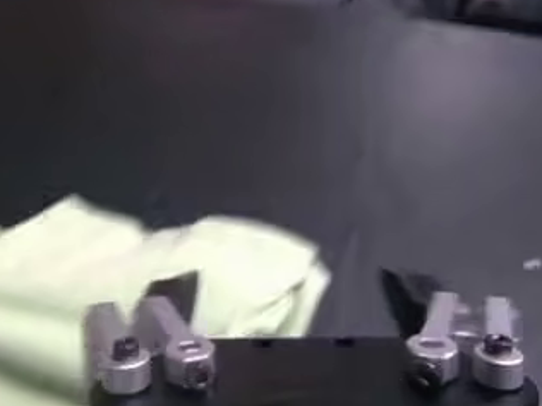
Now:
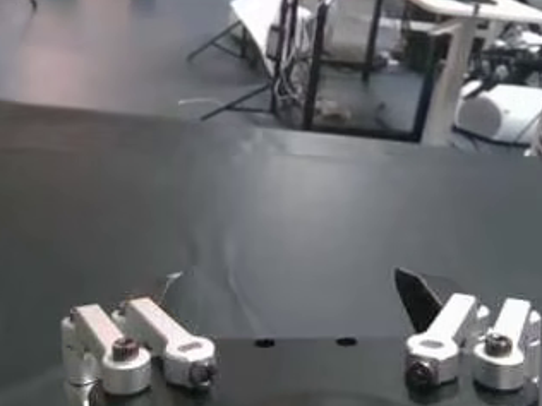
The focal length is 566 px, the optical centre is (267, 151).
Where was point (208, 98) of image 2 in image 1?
out of view
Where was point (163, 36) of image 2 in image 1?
out of view
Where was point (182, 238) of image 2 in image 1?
[344, 139]
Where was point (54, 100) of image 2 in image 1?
out of view
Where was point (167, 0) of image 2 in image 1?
out of view
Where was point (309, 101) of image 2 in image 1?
out of view
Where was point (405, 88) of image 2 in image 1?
out of view
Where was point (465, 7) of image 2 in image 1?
out of view
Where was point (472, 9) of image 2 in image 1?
out of view
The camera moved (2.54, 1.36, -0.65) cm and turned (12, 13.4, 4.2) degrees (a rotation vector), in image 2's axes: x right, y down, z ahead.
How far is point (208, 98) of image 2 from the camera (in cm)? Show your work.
In image 1: out of view, so can't triangulate
Depth by eye ≈ 288.2 cm
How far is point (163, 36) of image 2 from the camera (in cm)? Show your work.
In image 1: out of view, so can't triangulate
Depth by eye ≈ 381.5 cm
